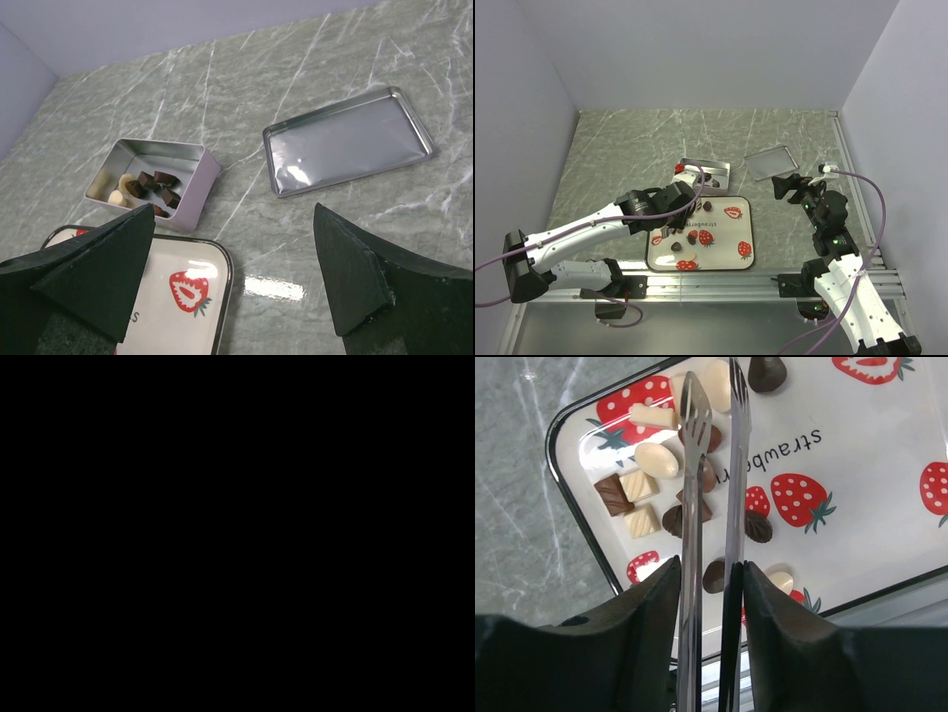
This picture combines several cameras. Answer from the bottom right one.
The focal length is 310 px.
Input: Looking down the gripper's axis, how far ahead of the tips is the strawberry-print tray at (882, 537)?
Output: 10 centimeters
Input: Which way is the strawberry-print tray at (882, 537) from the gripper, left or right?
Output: right
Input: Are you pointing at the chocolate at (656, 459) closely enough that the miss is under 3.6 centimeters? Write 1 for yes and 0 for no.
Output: 0
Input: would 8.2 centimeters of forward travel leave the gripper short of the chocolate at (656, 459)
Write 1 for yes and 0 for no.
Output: 1
